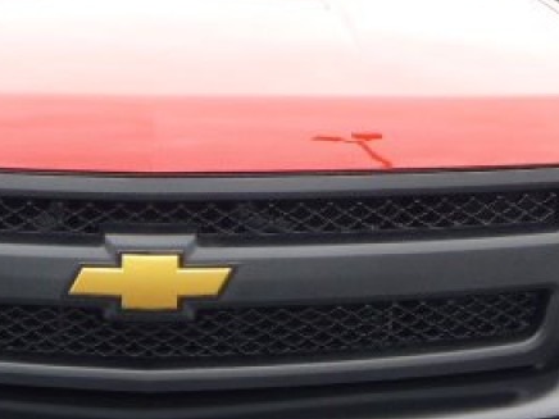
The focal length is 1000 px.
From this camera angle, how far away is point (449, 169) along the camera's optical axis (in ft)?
5.41

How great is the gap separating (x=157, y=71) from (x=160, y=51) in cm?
8

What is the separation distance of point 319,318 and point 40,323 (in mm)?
469

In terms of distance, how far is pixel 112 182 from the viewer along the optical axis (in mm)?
1532

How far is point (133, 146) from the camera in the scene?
5.05 feet

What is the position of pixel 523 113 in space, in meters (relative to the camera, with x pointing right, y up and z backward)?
(0.39, 0.16, -1.70)

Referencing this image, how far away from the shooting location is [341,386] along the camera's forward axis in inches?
69.2

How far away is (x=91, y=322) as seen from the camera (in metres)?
1.63

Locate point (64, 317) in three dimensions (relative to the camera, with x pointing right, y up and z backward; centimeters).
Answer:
(-35, -18, -163)

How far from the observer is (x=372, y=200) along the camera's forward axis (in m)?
1.66

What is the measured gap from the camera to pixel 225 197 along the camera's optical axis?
157 centimetres

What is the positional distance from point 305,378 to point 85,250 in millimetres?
433

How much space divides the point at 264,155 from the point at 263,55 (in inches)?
9.3

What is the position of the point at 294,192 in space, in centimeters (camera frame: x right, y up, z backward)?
(2, 3, -159)

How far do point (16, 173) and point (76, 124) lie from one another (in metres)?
0.12

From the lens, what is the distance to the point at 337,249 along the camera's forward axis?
1.64m

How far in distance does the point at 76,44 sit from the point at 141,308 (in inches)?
19.0

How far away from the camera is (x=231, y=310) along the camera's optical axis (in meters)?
1.66
